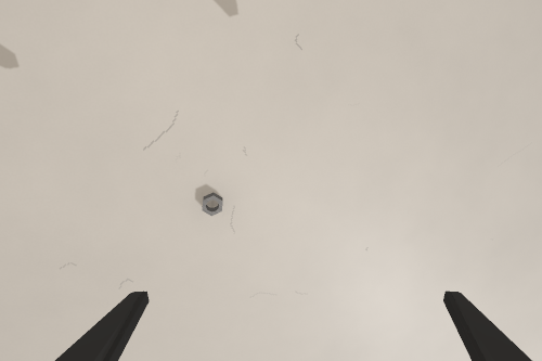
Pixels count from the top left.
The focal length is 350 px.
Tell me how far the end effector's fingertips are from the nut.
A: 8cm
B: 12cm
Answer: A
What's the planar correction from the current tool axis to the spot at [360, 22]?
A: 3cm right; 8cm up
B: 3cm left; 8cm up
C: 3cm left; 8cm down
D: 3cm right; 8cm down
Answer: A
How far does the hand need to go straight ahead to be even with the spot at [297, 87]?
A: 5cm
B: 2cm
C: 3cm
D: 9cm
Answer: D
Side offset from my fingertips to the spot at [394, 139]?
A: 5cm right
B: 5cm left
Answer: A
Gripper pointing at the spot at [297, 87] with under 3.7cm of offset from its axis?
A: Yes
B: No
Answer: B
